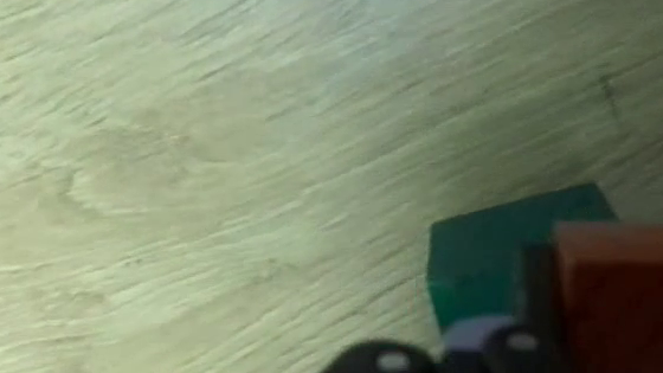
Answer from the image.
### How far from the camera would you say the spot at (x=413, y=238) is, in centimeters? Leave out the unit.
25.4

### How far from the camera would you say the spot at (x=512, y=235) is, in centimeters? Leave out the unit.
21.8

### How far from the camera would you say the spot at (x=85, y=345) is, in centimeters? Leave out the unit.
27.9

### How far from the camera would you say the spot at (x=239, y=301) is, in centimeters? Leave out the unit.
26.7

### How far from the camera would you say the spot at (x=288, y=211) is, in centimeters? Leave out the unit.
25.8

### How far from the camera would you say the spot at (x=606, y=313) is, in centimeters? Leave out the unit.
13.5

